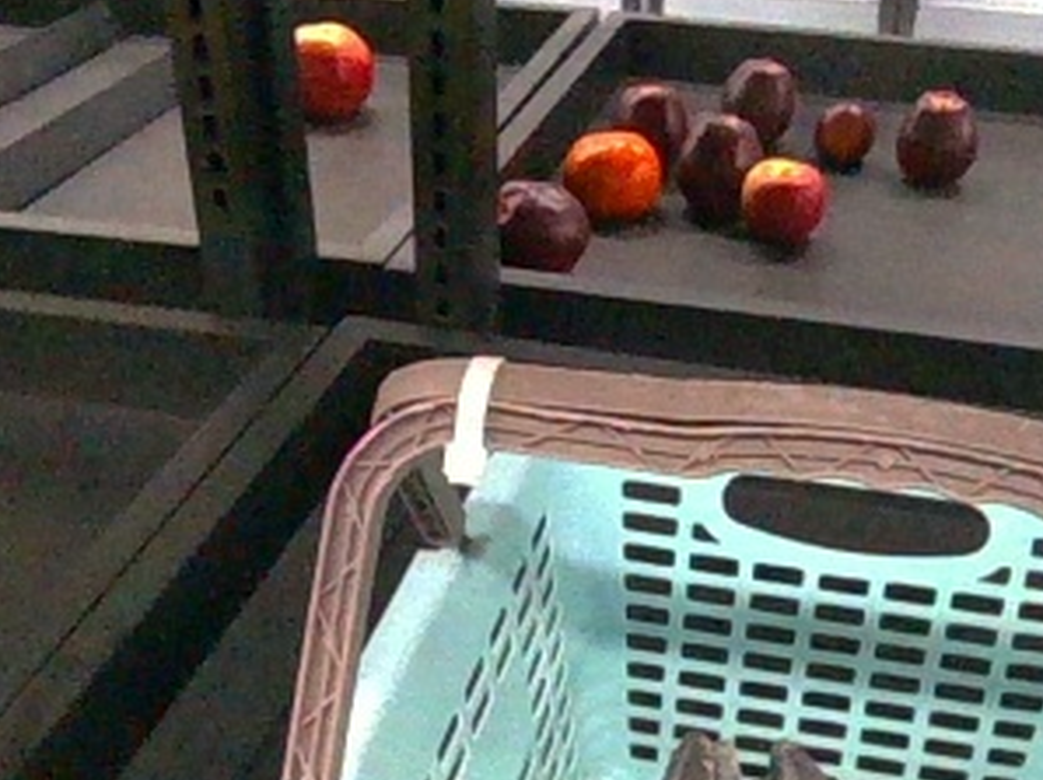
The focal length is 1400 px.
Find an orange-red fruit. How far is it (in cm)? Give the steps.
Pixel: (617, 180)
Opposite edges: (606, 130), (617, 221)
Size in pixels = √((617 - 606)² + (221 - 130)²) = 92 px
Physical size ≈ 8.0 cm
Distance from the camera = focal length · physical size / size in pixels = 1400 · 8.0 / 92 = 121.7 cm
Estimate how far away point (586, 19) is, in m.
1.54
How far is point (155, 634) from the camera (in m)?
0.67
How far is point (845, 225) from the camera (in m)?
1.27
